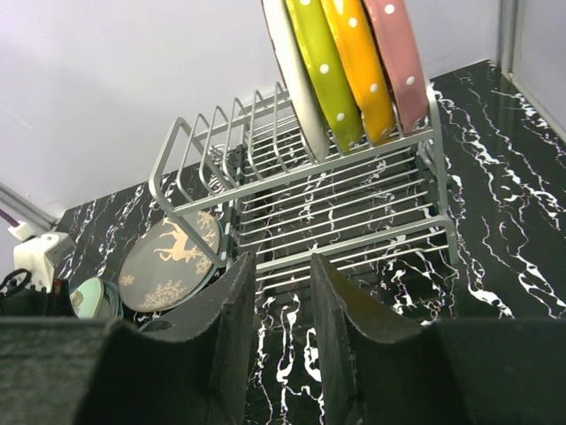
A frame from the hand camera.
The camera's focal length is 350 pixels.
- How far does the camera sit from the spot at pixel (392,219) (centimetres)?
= 52.2
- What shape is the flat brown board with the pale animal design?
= rounded oval
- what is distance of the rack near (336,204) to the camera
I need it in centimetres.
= 58.4
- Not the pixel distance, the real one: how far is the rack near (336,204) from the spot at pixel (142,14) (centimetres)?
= 46.9
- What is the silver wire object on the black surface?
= a dish rack
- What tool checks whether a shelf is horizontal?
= a spirit level
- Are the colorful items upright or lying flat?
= They are standing upright in a row, leaning slightly.
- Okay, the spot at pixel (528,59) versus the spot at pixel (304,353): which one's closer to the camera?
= spot at pixel (304,353)
